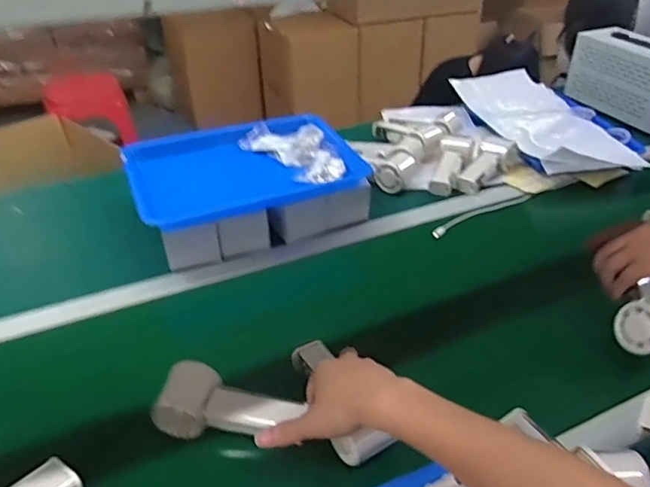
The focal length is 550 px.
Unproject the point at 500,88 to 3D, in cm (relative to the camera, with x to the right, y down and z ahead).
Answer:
(42.4, -37.3, 129.9)

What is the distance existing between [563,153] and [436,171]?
227 millimetres

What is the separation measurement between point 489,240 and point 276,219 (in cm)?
37.0

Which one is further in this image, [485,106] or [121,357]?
[485,106]

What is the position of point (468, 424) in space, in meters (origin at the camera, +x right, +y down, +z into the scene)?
(0.107, 0.134, 0.396)

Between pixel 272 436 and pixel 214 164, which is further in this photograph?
pixel 214 164

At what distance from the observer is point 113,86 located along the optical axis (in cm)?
231.9

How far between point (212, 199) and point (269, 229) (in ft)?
0.297

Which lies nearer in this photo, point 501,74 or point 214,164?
point 214,164

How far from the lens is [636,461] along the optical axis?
0.468 m

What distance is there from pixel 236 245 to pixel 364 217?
213 millimetres

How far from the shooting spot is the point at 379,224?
0.949m

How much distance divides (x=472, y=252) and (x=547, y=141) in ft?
1.018

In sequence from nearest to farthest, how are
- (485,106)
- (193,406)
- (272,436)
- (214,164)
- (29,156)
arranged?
1. (272,436)
2. (193,406)
3. (214,164)
4. (485,106)
5. (29,156)

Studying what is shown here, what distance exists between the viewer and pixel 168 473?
1.753ft

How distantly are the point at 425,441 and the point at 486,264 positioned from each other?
22.58 inches

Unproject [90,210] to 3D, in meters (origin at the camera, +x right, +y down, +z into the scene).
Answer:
(-0.399, -0.056, 0.976)

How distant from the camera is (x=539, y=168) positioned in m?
1.015

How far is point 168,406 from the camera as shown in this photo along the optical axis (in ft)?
1.800

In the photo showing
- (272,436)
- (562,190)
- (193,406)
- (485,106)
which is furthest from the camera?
(485,106)

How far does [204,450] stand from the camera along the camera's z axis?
0.557 m

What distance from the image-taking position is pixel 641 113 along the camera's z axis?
1201 millimetres

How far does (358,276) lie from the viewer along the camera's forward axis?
1032 mm
